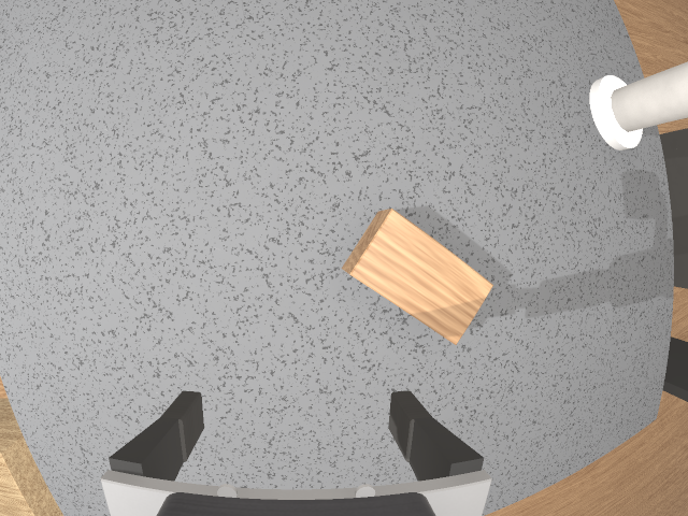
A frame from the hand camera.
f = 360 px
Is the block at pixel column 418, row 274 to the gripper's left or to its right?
right
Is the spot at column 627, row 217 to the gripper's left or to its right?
right
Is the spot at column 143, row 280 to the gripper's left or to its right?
left
